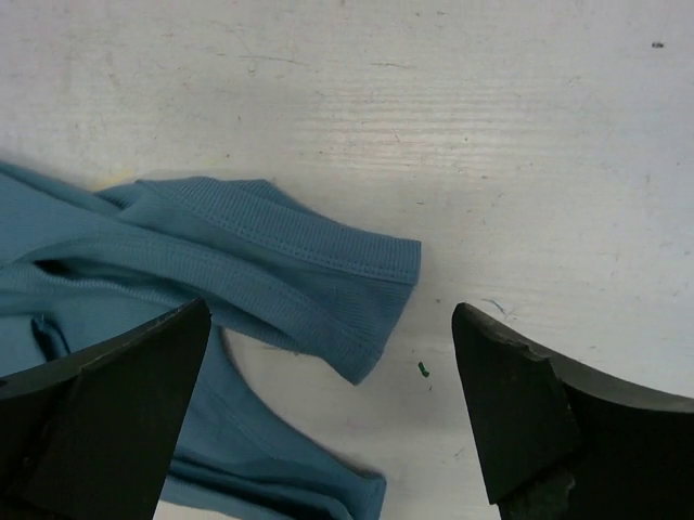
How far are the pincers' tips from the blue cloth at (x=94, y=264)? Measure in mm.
119 millimetres
